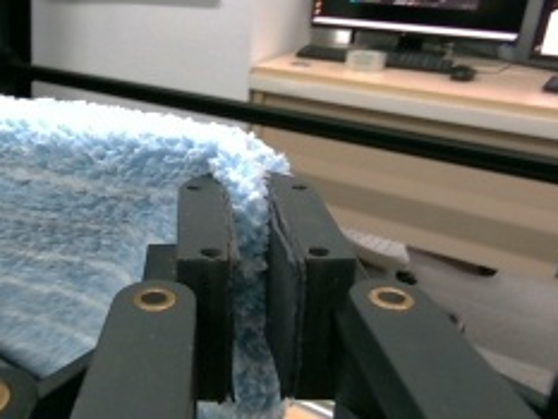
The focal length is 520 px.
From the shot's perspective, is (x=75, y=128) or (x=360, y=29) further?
(x=360, y=29)

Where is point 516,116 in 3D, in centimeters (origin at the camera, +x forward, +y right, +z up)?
(121.4, 50.9, 20.6)

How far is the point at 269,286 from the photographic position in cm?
9.4

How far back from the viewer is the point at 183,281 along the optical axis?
0.246ft

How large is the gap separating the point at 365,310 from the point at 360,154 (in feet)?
4.595

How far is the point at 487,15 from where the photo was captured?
1542 millimetres

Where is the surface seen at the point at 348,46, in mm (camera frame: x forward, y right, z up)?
(1796, 230, 555)

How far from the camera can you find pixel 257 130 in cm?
151.2

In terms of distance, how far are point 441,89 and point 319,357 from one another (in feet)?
4.331

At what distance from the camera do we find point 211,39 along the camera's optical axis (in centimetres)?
142.8

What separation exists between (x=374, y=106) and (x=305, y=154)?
270 mm

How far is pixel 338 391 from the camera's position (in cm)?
7.9

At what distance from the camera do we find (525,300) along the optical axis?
189.3 centimetres

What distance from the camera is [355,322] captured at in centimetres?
7.0

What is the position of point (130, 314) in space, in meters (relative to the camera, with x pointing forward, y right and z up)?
(0.064, -0.019, -0.013)

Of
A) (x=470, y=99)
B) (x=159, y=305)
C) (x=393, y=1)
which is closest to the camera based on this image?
(x=159, y=305)

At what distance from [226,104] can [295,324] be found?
3.598 ft

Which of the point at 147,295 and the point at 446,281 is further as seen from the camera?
the point at 446,281

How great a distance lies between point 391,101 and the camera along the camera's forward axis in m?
1.300

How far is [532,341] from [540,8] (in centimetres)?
95.1

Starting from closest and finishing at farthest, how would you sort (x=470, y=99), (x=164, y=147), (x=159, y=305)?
(x=159, y=305)
(x=164, y=147)
(x=470, y=99)

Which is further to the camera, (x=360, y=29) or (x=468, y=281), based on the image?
(x=468, y=281)

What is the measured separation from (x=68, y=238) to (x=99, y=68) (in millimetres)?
1631
